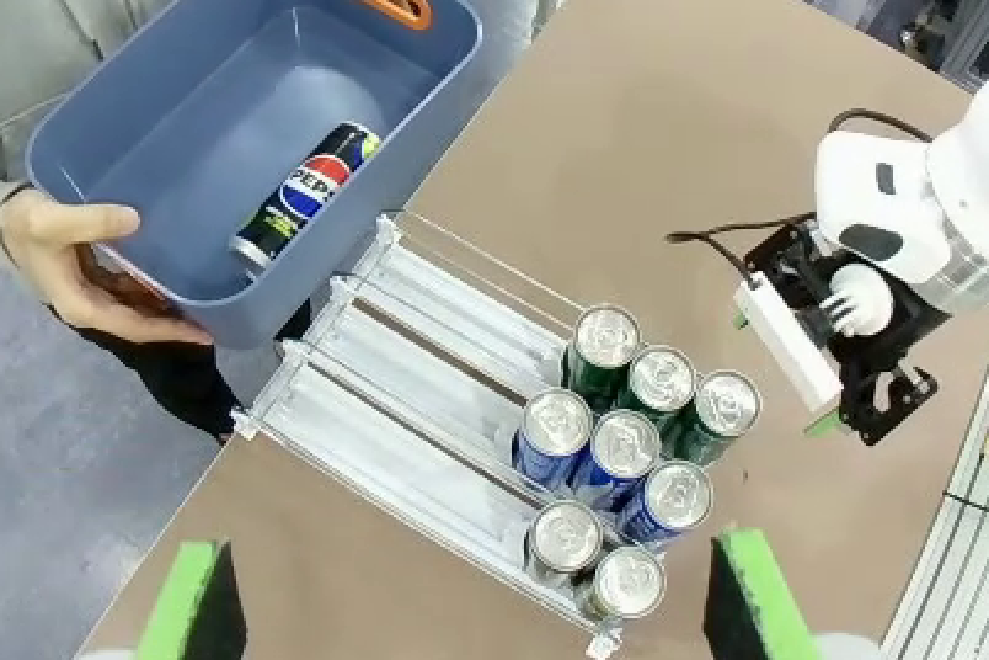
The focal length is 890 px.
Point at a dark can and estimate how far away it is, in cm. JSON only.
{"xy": [606, 338], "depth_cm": 66.4}
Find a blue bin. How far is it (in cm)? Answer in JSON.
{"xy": [293, 43], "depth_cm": 67.8}
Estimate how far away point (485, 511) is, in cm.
73.9
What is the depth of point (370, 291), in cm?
82.3
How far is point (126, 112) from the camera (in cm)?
59.4
